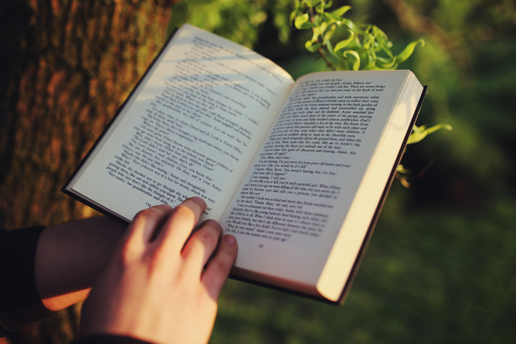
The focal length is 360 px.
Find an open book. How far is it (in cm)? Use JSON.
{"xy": [258, 156], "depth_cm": 30.4}
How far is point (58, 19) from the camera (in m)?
0.354
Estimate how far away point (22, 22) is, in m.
0.355
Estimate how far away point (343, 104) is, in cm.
28.6
